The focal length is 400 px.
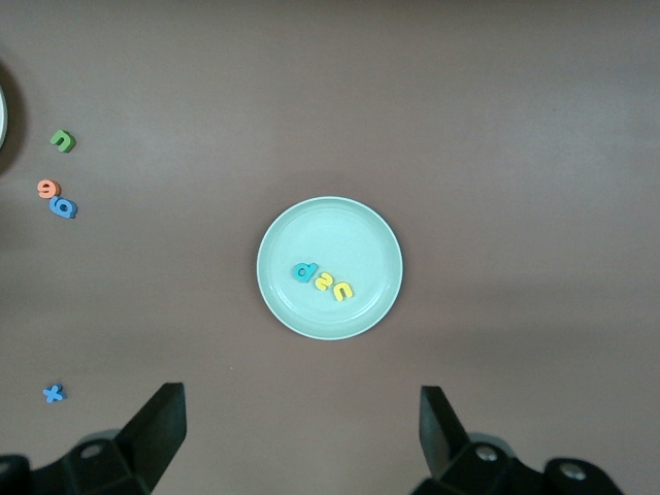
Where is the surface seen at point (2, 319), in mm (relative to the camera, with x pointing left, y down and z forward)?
(491, 104, 588)

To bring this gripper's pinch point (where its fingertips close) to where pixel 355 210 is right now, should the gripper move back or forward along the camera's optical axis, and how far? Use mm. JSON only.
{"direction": "forward", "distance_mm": 380}

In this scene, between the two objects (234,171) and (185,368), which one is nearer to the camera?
(234,171)

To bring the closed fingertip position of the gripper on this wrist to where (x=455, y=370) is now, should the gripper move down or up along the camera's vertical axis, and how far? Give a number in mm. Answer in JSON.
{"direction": "down", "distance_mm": 119}

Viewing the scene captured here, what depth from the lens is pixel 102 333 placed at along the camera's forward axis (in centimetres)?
58.9

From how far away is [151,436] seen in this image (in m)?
0.122

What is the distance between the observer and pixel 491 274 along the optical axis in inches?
22.30

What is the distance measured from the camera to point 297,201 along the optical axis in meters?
0.558

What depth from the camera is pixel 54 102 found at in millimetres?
545

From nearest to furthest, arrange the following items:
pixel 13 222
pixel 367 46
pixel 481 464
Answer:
pixel 481 464 → pixel 367 46 → pixel 13 222

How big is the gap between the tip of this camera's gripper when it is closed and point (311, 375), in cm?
44.6

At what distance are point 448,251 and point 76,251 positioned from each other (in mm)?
533

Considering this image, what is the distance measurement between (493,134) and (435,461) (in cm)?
50.7

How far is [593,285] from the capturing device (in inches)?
22.28

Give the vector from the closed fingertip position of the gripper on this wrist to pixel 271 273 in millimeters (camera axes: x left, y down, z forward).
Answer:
(74, -25, 395)

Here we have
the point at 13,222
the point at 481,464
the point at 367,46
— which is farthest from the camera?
the point at 13,222

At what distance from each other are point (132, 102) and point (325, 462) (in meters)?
0.594

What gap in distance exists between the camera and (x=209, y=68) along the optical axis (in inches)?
21.09

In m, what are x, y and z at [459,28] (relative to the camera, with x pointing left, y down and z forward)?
(-0.168, -0.293, 0.524)

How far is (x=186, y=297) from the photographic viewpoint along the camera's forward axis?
1.899ft

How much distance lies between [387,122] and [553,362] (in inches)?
16.65

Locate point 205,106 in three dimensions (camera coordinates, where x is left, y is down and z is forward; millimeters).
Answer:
(173, -194, 542)

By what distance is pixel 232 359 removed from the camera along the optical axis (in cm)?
59.0

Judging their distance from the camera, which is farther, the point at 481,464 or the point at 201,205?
the point at 201,205

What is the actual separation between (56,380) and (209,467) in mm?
269

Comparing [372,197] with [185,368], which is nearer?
[372,197]

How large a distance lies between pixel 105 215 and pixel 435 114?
48.2 cm
